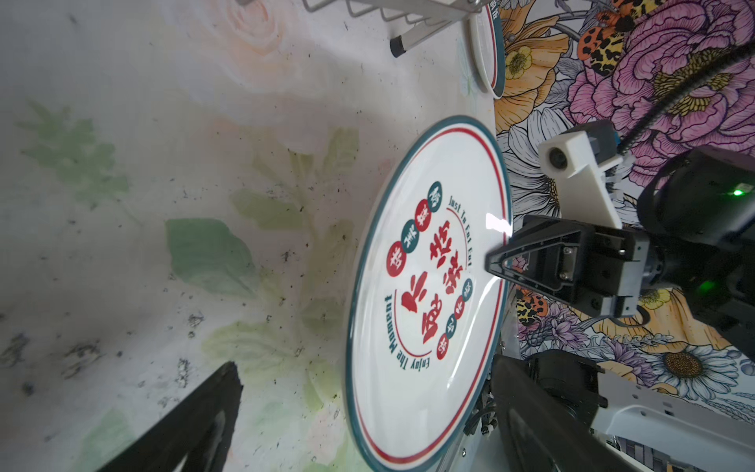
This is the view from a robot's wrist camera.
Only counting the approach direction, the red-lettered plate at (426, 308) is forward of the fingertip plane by 0.07 metres.
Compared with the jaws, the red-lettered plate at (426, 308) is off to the right.
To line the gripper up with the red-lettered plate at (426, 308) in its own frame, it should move 0.04 metres right and 0.03 metres down.
